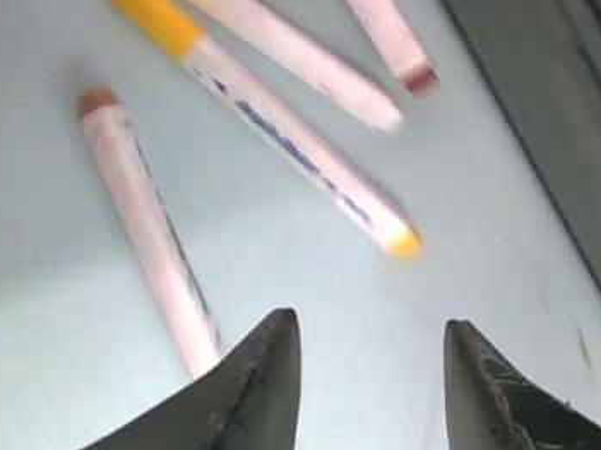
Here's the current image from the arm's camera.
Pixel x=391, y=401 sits 9.4 inches from the camera.
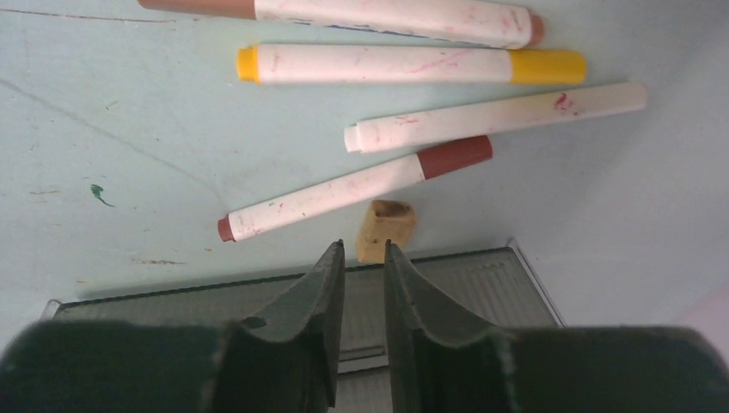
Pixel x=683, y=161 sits 7.6 inches from the camera.
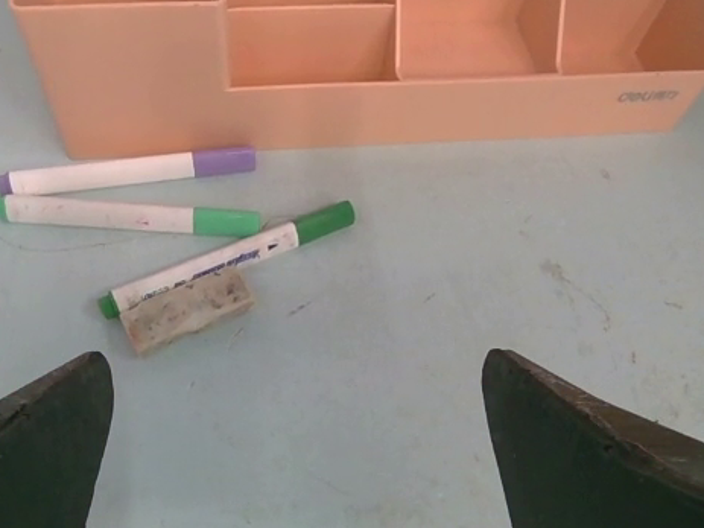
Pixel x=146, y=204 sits 11.7 inches from the camera.
